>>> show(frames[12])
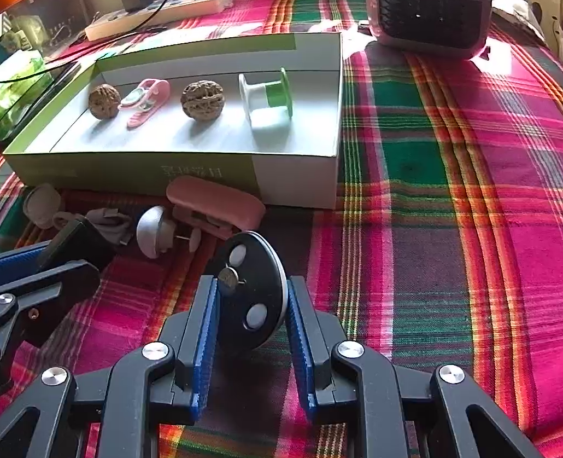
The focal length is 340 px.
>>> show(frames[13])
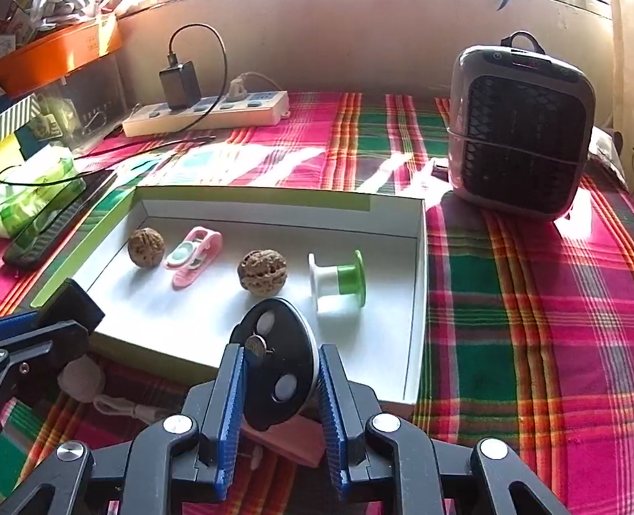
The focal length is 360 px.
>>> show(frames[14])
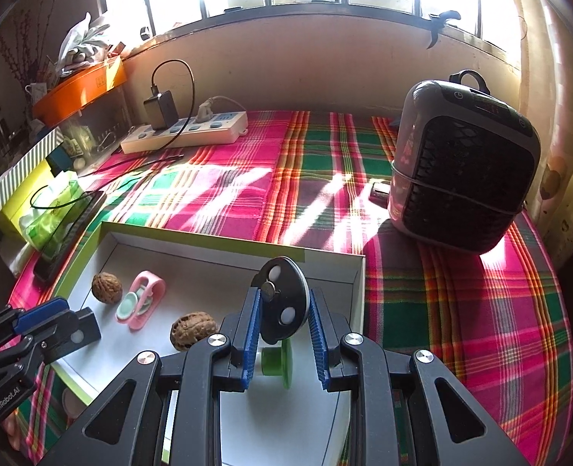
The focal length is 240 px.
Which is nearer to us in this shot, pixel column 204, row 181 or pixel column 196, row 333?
pixel column 196, row 333

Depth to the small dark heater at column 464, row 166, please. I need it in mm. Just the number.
118

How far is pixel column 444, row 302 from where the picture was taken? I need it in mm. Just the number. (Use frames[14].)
145

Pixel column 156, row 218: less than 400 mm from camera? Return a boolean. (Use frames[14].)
true

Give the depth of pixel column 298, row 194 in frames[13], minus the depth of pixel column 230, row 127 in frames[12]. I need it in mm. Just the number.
36

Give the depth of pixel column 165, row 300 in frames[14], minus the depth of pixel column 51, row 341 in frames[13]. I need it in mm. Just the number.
41

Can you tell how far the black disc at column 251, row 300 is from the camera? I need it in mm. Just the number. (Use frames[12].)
117

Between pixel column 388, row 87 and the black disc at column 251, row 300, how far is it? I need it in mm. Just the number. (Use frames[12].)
199

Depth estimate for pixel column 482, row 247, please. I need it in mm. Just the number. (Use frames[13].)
249

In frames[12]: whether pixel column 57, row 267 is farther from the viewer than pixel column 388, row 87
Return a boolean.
false

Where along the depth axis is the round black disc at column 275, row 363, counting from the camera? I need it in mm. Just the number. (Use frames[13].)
115

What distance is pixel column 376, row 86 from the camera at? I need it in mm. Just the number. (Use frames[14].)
358

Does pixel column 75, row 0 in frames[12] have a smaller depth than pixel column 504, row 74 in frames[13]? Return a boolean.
false

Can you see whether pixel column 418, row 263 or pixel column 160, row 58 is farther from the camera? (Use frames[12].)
pixel column 160, row 58

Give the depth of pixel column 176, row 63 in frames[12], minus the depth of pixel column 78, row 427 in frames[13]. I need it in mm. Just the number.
103

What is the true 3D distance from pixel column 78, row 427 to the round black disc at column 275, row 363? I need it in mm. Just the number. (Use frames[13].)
148

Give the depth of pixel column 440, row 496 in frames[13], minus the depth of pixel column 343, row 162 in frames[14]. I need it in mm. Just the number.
-219

